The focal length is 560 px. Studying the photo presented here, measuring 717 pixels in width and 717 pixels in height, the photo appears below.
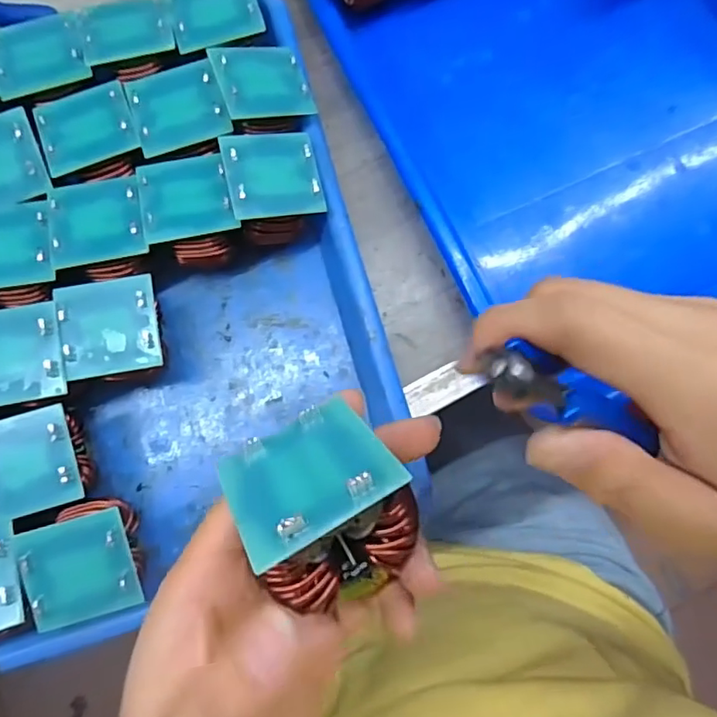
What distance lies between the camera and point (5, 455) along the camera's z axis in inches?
10.15

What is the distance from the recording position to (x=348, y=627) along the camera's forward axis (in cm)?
18.8

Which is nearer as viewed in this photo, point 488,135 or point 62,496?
point 62,496

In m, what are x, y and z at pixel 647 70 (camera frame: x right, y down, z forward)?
(0.181, -0.181, 0.343)

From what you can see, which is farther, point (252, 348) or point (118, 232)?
point (252, 348)

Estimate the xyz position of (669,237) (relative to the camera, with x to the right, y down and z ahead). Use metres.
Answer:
(0.183, -0.072, 0.325)

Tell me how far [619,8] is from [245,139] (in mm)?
260

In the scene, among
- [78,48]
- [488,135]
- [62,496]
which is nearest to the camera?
[62,496]

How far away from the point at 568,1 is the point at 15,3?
35.1 centimetres

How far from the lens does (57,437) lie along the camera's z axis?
0.257 metres

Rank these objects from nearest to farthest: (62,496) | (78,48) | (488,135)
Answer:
(62,496) < (78,48) < (488,135)

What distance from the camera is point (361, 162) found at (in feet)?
1.099

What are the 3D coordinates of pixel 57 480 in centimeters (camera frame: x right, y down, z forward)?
(-13.8, 5.5, 25.8)

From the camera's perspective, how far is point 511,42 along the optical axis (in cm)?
34.6

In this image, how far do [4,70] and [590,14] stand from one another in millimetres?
343

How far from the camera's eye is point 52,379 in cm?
26.4

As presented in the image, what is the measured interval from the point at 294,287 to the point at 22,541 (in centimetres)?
18.0

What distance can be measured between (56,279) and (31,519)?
11.4 centimetres

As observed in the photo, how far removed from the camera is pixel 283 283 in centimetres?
31.9

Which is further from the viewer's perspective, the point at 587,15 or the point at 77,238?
the point at 587,15

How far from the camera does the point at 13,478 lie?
258mm

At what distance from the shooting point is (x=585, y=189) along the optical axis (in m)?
0.325

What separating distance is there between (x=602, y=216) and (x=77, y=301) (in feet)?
0.947
